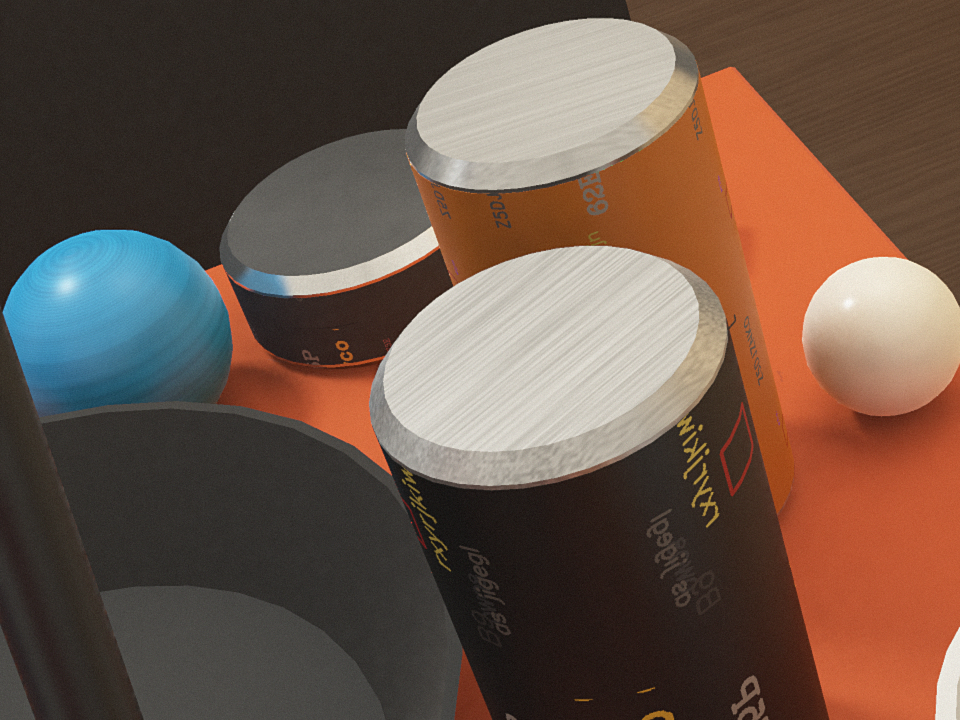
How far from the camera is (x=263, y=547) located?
48.4 centimetres

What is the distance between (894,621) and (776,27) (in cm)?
208.2

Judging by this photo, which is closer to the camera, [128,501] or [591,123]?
[591,123]

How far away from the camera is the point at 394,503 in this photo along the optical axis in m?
0.439

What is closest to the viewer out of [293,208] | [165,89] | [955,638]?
[955,638]

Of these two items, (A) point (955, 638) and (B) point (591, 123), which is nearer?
(A) point (955, 638)

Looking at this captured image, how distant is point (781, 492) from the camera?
45.8 centimetres

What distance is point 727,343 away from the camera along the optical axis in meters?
0.330

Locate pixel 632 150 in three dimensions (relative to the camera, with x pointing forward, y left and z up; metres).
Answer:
(0.388, -0.031, 0.043)

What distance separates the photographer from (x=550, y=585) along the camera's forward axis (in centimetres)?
32.8

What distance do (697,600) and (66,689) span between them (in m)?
0.143

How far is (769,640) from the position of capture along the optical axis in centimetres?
35.4

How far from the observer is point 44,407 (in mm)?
525

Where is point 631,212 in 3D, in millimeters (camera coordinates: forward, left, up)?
(394, -31, 31)

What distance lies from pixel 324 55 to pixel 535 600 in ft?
1.720

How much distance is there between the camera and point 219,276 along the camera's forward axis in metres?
0.630

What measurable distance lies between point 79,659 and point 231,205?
637 millimetres

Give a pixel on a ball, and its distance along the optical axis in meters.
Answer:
[882,336], 0.456 meters
